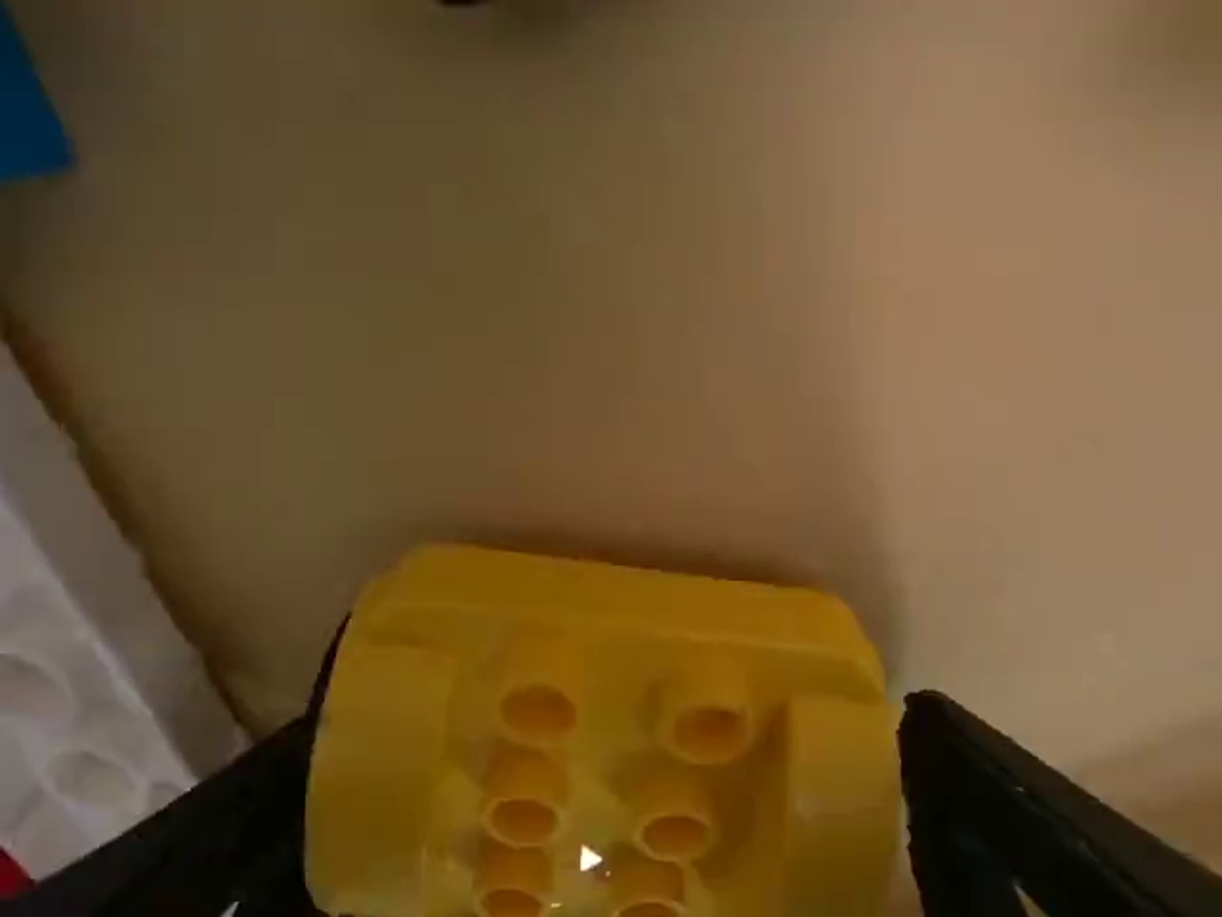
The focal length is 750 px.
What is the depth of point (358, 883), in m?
0.068
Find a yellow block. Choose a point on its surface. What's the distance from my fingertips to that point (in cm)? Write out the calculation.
Where the fingertips would meet: pixel (631, 736), depth ≈ 9.5 cm
Yellow block: pixel (558, 736), depth ≈ 6.8 cm
Ahead = object depth - fingertip depth = 6.8 - 9.5 = -2.7 cm
Right of the fingertips ≈ -0.7 cm
Down from the fingertips ≈ -1.0 cm
Total distance = sqrt(ahead^2 + right^2 + down^2) = sqrt((-2.7)^2 + (-0.7)^2 + (-1.0)^2) = 3.0 cm
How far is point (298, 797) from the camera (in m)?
0.071
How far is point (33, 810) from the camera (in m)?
0.098
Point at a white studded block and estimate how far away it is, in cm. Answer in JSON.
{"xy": [117, 721], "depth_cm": 9.0}
